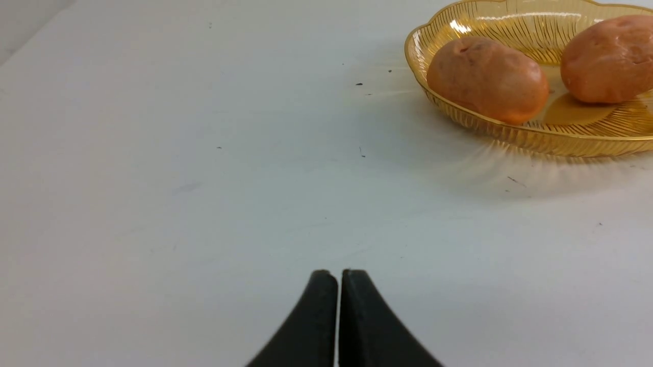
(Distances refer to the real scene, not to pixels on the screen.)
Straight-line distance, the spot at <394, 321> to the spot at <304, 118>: 323 mm.
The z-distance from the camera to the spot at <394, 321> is 90 mm.
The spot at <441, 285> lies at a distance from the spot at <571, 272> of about 74 mm.
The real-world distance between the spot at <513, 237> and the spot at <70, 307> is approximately 265 mm.
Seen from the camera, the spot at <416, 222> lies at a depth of 299 mm.
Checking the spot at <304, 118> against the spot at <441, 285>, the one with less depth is the spot at <441, 285>.
